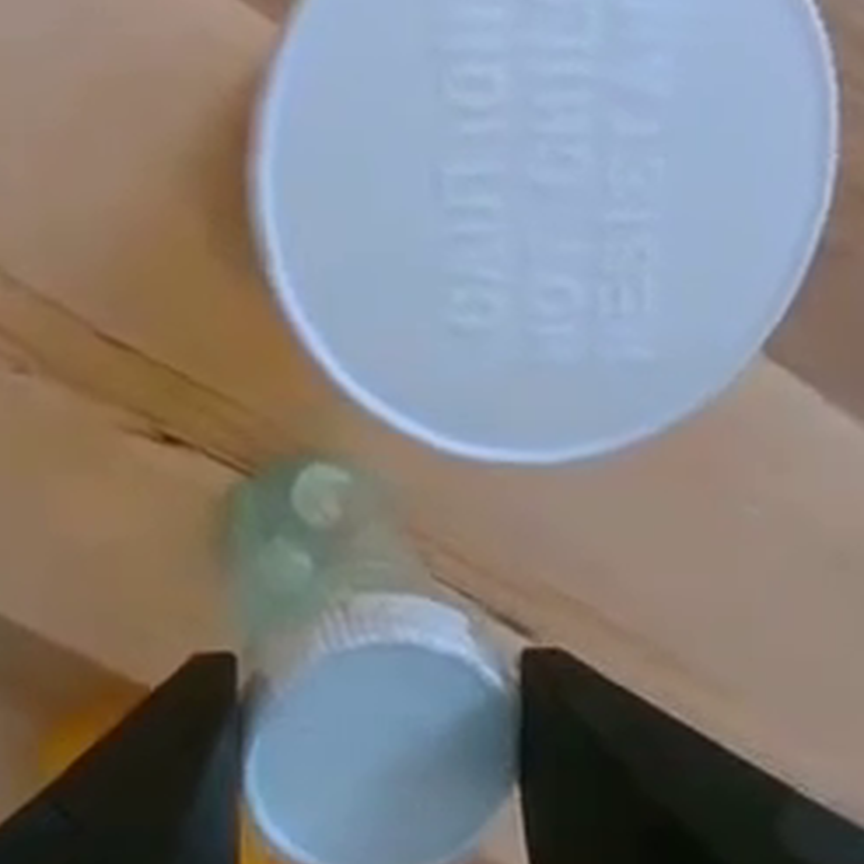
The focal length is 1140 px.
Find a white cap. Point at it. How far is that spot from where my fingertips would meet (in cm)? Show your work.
Where the fingertips would meet: at (402, 700), depth ≈ 10.9 cm
White cap: at (547, 124), depth ≈ 8.3 cm
Forward = object depth − fingertip depth = 8.3 − 10.9 = -2.6 cm
Right of the fingertips ≈ 0.8 cm
Down from the fingertips ≈ -4.6 cm
Total distance = √(forward² + right² + down²) = √((-2.6)² + 0.8² + (-4.6)²) = 5.3 cm
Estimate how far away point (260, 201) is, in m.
0.08
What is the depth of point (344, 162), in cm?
8.3
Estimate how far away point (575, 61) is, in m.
0.08
